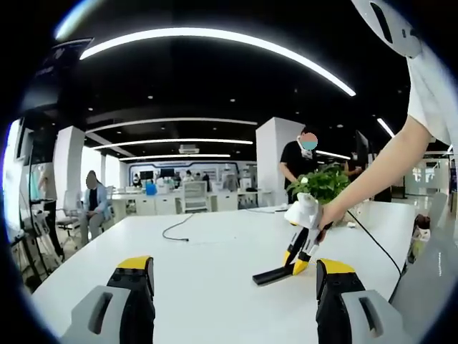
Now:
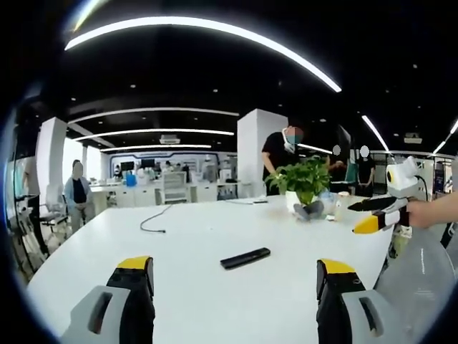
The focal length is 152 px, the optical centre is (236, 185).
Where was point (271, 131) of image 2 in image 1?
[290, 139]
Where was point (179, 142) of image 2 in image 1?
[198, 151]
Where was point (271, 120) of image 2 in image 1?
[289, 128]
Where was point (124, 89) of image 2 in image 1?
[142, 100]
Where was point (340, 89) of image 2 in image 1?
[354, 93]
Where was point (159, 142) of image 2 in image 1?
[178, 152]
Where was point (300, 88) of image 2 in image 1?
[316, 94]
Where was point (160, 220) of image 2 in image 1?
[182, 228]
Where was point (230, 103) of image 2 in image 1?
[247, 112]
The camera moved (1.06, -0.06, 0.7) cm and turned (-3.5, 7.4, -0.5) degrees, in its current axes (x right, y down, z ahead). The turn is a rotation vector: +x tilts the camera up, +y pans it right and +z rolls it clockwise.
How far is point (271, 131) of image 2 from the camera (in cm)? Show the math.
Match in image 1: (290, 139)
Lens distortion: small
Corrected for the turn = (290, 139) rotated by (3.5, -7.4, 0.5) degrees = (270, 131)
Shift in x = 270 − 271 = -1 px, too small to triangulate
Depth ≈ 335.3 cm
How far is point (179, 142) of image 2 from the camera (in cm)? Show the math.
Match in image 1: (198, 151)
Lens distortion: too large to triangulate
Depth ≈ 448.9 cm
